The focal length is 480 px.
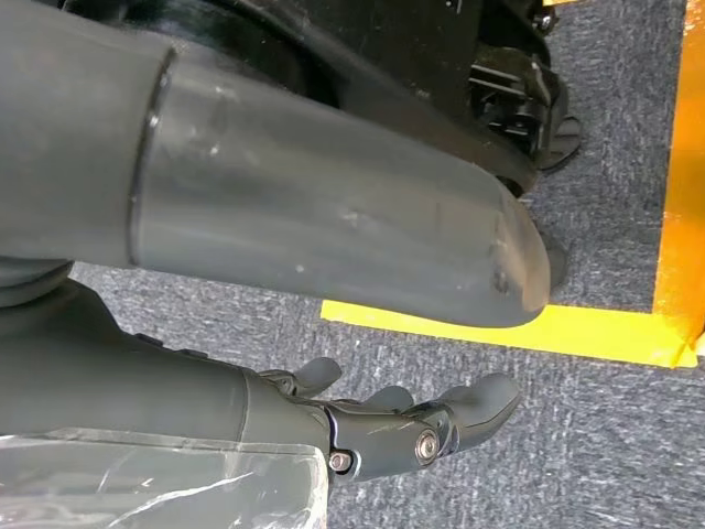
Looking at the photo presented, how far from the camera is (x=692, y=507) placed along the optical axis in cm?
47.2

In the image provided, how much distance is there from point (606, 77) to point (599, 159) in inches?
4.79

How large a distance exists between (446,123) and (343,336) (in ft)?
1.867

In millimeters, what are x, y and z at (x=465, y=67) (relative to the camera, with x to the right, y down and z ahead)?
(53, -91, 217)

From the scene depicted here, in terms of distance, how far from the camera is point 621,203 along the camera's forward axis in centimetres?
58.1

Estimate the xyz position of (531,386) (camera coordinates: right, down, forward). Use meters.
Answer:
(0.230, 0.156, 0.587)

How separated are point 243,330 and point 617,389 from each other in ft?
1.975

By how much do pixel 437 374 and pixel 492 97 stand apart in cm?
47.7

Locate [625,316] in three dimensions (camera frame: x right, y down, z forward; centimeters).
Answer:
(33.2, 6.3, 54.8)

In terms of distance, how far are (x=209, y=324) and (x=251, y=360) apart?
13.0 centimetres

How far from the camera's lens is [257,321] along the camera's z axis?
0.852 meters

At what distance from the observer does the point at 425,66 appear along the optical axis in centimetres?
20.3

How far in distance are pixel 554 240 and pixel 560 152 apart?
0.123m

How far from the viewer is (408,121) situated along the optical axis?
21.2cm

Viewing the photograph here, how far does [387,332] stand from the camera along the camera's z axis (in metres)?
0.712

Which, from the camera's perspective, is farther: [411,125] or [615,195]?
[615,195]

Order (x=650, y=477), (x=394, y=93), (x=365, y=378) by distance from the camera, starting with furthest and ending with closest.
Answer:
(x=365, y=378), (x=650, y=477), (x=394, y=93)

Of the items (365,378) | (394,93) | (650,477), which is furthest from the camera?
(365,378)

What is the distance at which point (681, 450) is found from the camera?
0.488 meters

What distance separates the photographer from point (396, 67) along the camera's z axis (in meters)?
0.193

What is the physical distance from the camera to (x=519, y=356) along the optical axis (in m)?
0.604

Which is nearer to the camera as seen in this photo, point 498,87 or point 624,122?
point 498,87

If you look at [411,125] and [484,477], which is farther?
[484,477]
